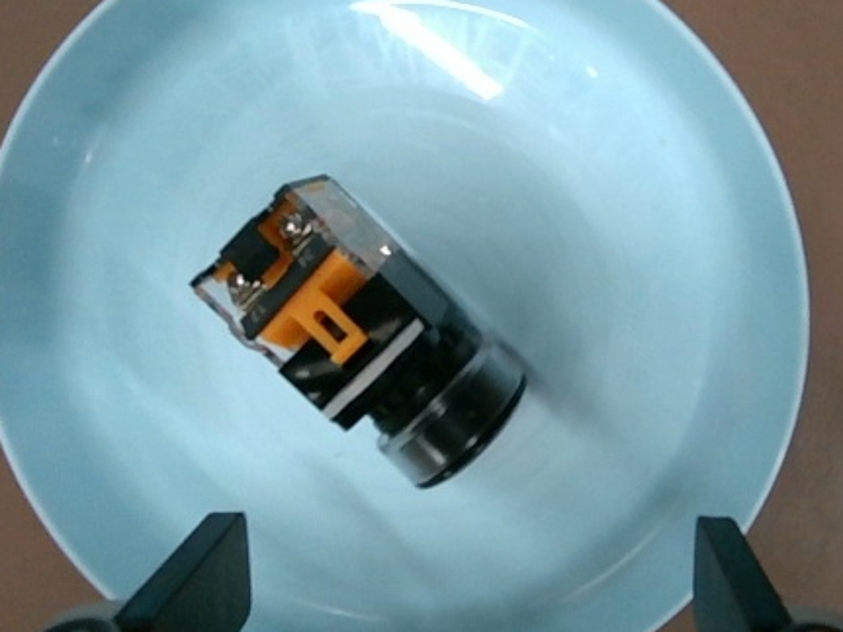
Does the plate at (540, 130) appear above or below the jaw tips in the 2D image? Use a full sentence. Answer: In the 2D image, the plate at (540, 130) is above the jaw tips.
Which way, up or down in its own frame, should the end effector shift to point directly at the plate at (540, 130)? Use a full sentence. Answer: For pointing at the plate at (540, 130), the required vertical shift in the end effector's frame is up.
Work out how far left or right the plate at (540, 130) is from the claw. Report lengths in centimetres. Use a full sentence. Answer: The lateral offset of the plate at (540, 130) from the gripper fingertips is 1.5 centimetres to the right.
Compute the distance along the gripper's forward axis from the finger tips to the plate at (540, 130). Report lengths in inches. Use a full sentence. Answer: In the pointing direction, the distance still to close between the jaws and the plate at (540, 130) is 0.8 inches.
